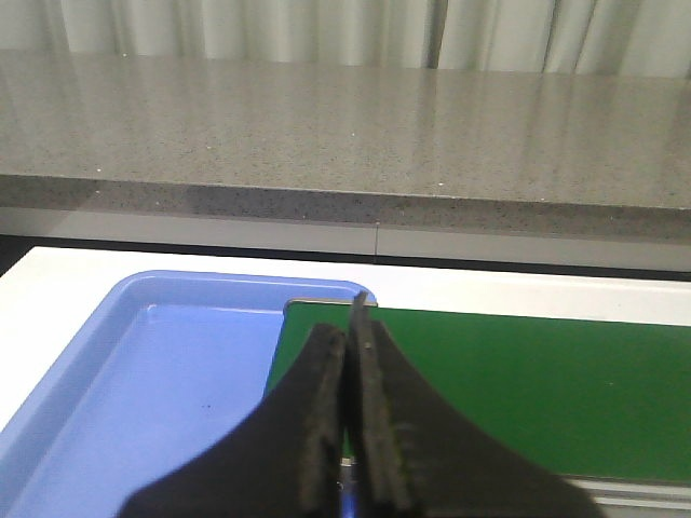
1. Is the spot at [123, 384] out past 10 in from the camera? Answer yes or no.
Yes
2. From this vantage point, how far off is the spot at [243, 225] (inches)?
24.3
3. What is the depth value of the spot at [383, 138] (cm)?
73.0
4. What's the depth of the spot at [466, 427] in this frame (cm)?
7.4
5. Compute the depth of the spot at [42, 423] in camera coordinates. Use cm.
39.0
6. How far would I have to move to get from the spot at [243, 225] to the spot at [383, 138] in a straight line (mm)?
239
